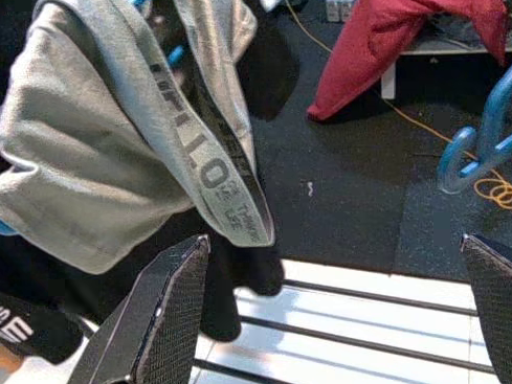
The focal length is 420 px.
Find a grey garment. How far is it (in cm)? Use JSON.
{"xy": [88, 189], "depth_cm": 26.0}
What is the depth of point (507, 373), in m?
0.09
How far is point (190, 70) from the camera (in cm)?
29.6
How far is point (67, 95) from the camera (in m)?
0.23
